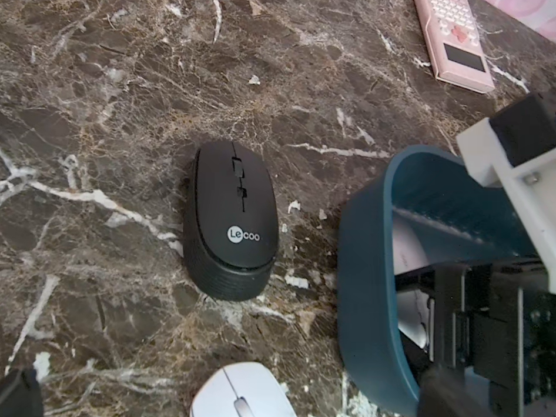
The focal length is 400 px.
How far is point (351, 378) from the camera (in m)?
0.244
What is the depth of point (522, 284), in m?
0.179
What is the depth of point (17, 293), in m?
0.203
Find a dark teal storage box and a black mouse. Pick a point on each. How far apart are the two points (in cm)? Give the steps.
Dark teal storage box: pixel (363, 297), depth ~ 23.0 cm
Black mouse: pixel (233, 224), depth ~ 23.1 cm
Difference across the image ~ 8.6 cm
Depth difference = 23.1 - 23.0 = 0.1 cm
Distance = sqrt(difference across the image**2 + depth difference**2) = sqrt(8.6**2 + 0.1**2) = 8.6 cm
